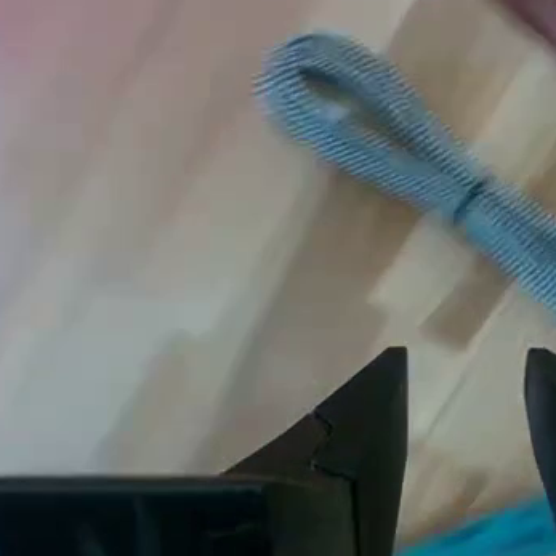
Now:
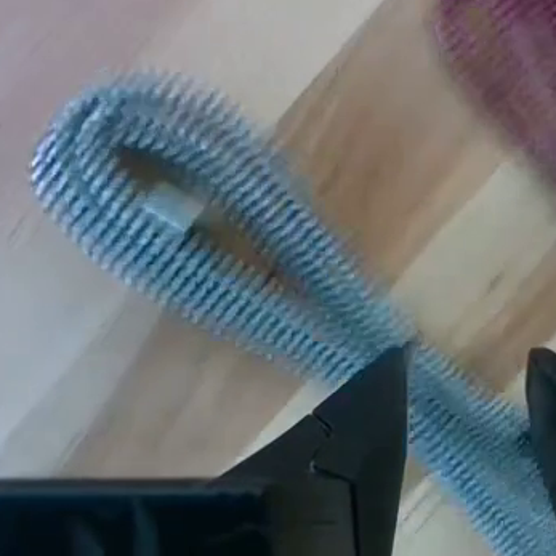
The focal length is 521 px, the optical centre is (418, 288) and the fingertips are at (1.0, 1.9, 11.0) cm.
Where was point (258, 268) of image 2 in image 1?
[387, 138]
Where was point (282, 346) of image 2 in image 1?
[406, 189]
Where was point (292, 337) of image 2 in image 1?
[413, 178]
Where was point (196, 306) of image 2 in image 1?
[353, 165]
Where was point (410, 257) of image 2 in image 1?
[481, 123]
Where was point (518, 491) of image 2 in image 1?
out of view
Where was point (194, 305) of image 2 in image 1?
[352, 164]
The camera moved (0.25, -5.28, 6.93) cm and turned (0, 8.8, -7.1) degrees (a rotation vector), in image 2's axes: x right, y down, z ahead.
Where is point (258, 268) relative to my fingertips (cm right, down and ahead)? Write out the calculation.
Same point in image 1: (387, 138)
Lens distortion: small
With the camera's turn undone = (387, 138) rotated by (0, -8.8, 7.1) degrees = (325, 127)
Disparity in y = 127 − 268 = -141 px
Pixels from centre = 127 − 288 = -161 px
Depth = (focal length × move down − pixels from centre × move ahead) / disparity = (521 × (-5.28) − (-161) × 6.93) / (-141) = (-2750.88 − (-1115.73)) / (-141) = -1635.15 / (-141) = 11.6 cm
Right of the camera = (x − centre x) × depth / focal length = (258 − 418) × 11.6 / 521 = -3.6 cm
Down from the camera = (y − centre y) × depth / focal length = (268 − 288) × 11.6 / 521 = -0.4 cm
Offset = (right, down, depth) − fingertips = (-3.6, -0.4, 11.6) − (1.0, 1.9, 11.0) = (-4.6, -2.3, 0.6) cm
Between the fingers? no
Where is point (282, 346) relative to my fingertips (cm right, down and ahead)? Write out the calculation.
Same point in image 1: (406, 189)
Lens distortion: small
With the camera's turn undone = (406, 189) rotated by (0, -8.8, 7.1) degrees = (338, 182)
Disparity in y = 182 − 346 = -164 px
Pixels from centre = 182 − 288 = -106 px
Depth = (focal length × move down − pixels from centre × move ahead) / disparity = (521 × (-5.28) − (-106) × 6.93) / (-164) = (-2750.88 − (-734.58)) / (-164) = -2016.3 / (-164) = 12.3 cm
Right of the camera = (x − centre x) × depth / focal length = (282 − 418) × 12.3 / 521 = -3.2 cm
Down from the camera = (y − centre y) × depth / focal length = (346 − 288) × 12.3 / 521 = 1.4 cm
Offset = (right, down, depth) − fingertips = (-3.2, 1.4, 12.3) − (1.0, 1.9, 11.0) = (-4.2, -0.5, 1.3) cm
Between the fingers? maybe
